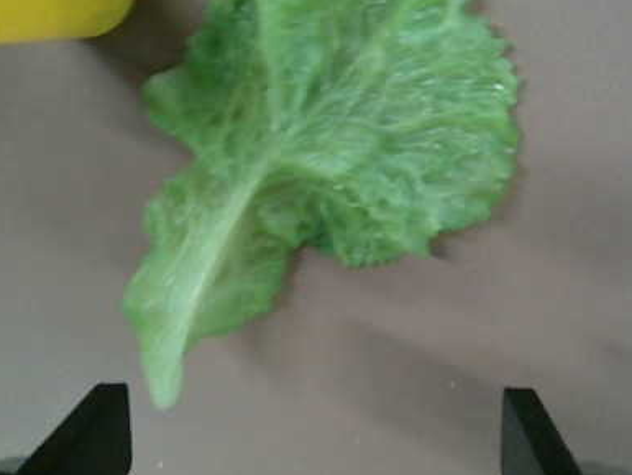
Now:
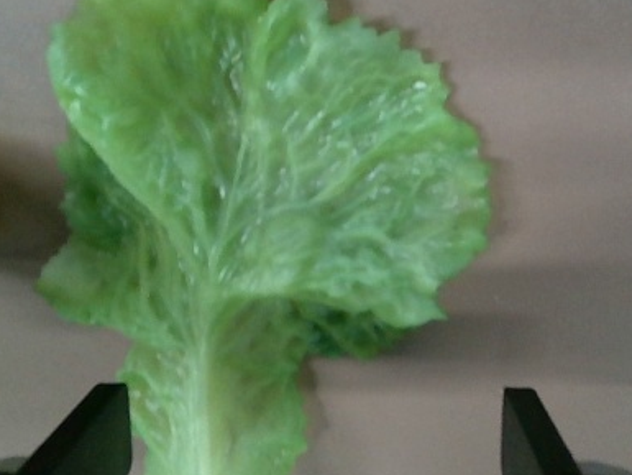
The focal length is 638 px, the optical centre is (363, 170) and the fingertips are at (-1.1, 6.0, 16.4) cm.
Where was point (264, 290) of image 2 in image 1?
[318, 170]
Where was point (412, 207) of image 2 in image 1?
[448, 169]
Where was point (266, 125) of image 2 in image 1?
[383, 57]
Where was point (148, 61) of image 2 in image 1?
out of view
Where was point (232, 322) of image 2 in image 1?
[273, 185]
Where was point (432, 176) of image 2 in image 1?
[472, 154]
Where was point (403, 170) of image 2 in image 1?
[454, 139]
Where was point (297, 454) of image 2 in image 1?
[259, 310]
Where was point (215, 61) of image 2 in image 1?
out of view
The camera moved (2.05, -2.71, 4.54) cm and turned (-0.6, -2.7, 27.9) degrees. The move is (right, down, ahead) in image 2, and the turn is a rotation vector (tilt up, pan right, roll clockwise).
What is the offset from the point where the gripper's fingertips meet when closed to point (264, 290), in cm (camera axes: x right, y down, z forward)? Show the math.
Same point in image 1: (318, 170)
Lens distortion: small
Without the rotation = (318, 170) rotated by (0.6, 2.7, -27.9) degrees = (351, 177)
Parallax in y = 177 - 290 = -113 px
Pixels from centre = 177 - 170 = 7 px
Depth = (focal length * move down - pixels from centre * move ahead) / parallax = (638 * (-2.71) - 7 * 4.54) / (-113) = (-1728.98 - 31.78) / (-113) = -1760.76 / (-113) = 15.6 cm
Right of the camera = (x - centre x) * depth / focal length = (264 - 363) * 15.6 / 638 = -2.4 cm
Down from the camera = (y - centre y) * depth / focal length = (290 - 170) * 15.6 / 638 = 2.9 cm
Offset = (right, down, depth) - fingertips = (-2.4, 2.9, 15.6) - (-1.1, 6.0, 16.4) = (-1.3, -3.1, -0.8) cm
Would the fingertips close on that exact spot? no
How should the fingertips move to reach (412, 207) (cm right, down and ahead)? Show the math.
Same point in image 1: (448, 169)
Lens distortion: small
Without the rotation = (448, 169) rotated by (0.6, 2.7, -27.9) degrees = (466, 115)
Parallax in y = 115 - 207 = -92 px
Pixels from centre = 115 - 170 = -55 px
Depth = (focal length * move down - pixels from centre * move ahead) / parallax = (638 * (-2.71) - (-55) * 4.54) / (-92) = (-1728.98 - (-249.7)) / (-92) = -1479.28 / (-92) = 16.1 cm
Right of the camera = (x - centre x) * depth / focal length = (412 - 363) * 16.1 / 638 = 1.2 cm
Down from the camera = (y - centre y) * depth / focal length = (207 - 170) * 16.1 / 638 = 0.9 cm
Offset = (right, down, depth) - fingertips = (1.2, 0.9, 16.1) - (-1.1, 6.0, 16.4) = (2.3, -5.1, -0.3) cm
Would the fingertips close on that exact spot? no
